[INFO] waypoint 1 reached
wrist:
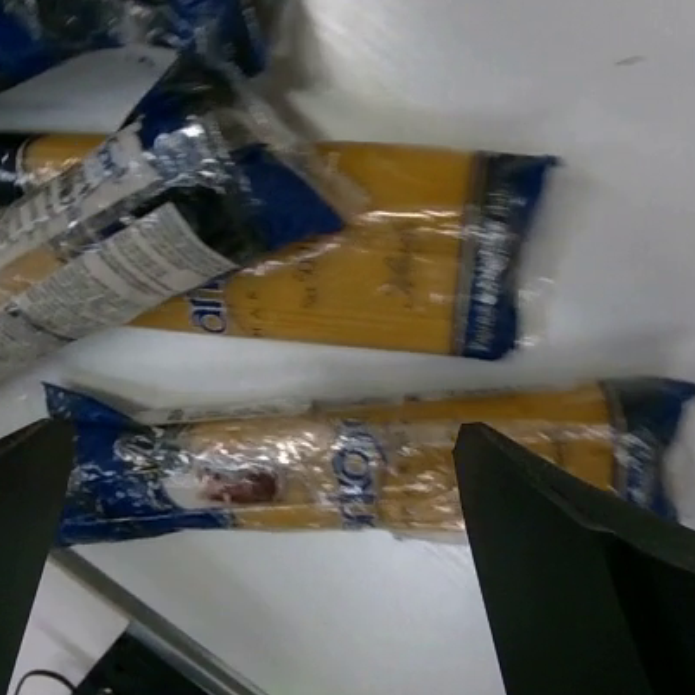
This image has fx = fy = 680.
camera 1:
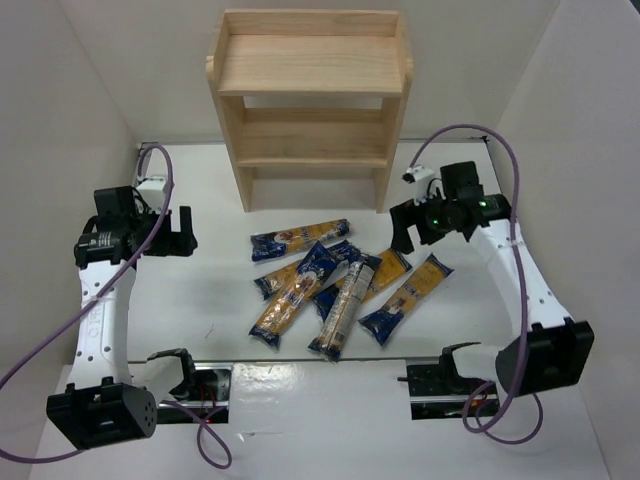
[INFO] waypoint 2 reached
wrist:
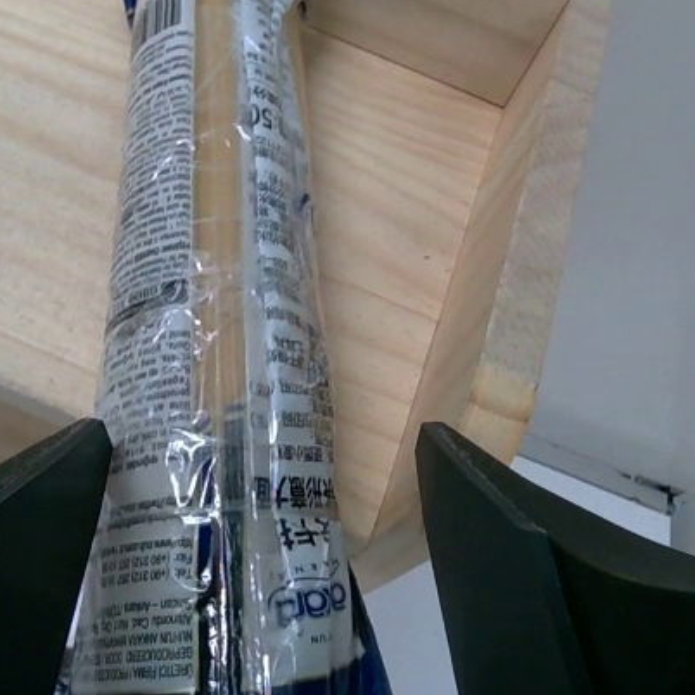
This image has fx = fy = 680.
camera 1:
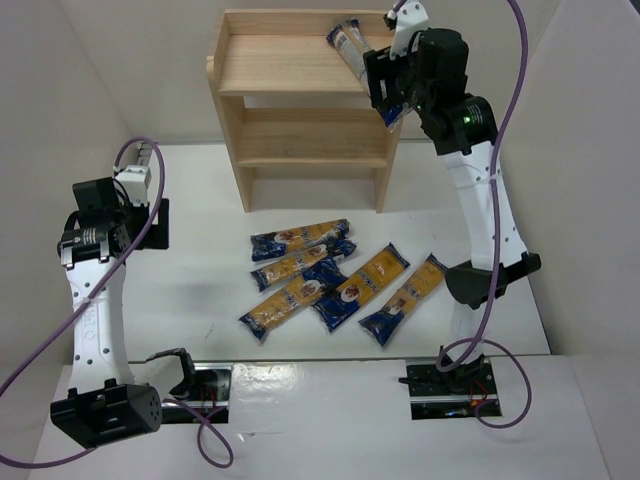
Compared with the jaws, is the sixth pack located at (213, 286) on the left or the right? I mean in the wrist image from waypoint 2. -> left
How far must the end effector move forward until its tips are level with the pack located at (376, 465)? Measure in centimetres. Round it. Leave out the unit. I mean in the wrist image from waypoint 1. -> 6
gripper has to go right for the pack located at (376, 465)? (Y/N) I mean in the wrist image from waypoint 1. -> Y
